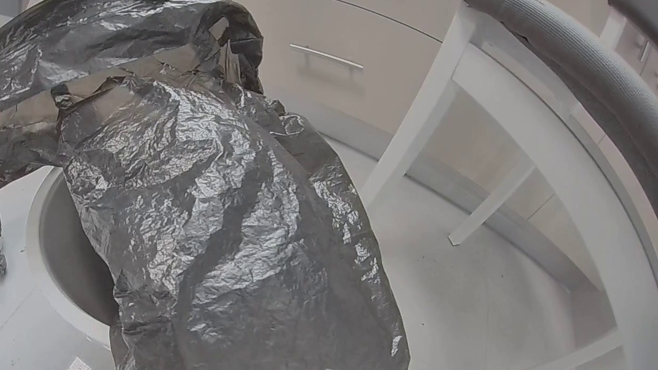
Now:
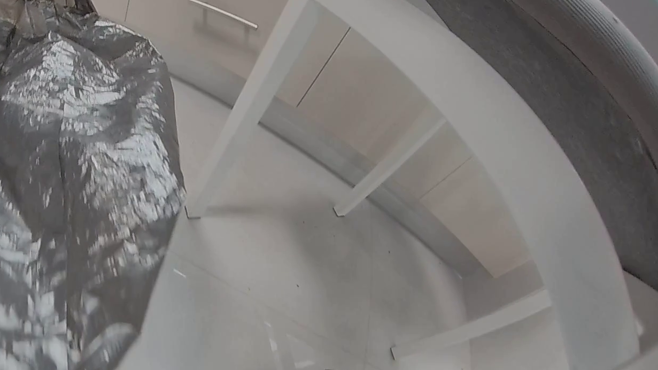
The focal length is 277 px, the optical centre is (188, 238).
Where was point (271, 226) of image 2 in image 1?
[395, 265]
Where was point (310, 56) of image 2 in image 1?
[416, 90]
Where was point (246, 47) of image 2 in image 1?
[351, 86]
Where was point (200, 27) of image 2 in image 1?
[303, 70]
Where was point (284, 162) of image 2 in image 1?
[397, 194]
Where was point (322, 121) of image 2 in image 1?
[431, 151]
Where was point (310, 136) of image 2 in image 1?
[419, 164]
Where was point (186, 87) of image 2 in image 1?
hidden
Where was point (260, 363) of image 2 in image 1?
out of view
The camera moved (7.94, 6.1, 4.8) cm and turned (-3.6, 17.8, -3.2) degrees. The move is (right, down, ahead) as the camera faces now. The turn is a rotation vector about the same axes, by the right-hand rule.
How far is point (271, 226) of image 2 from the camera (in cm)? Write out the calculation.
Same point in image 1: (395, 265)
Lens distortion: too large to triangulate
Depth by eye ~ 51.7 cm
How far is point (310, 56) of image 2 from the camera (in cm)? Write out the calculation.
Same point in image 1: (416, 90)
Lens distortion: too large to triangulate
Depth by eye ~ 46.4 cm
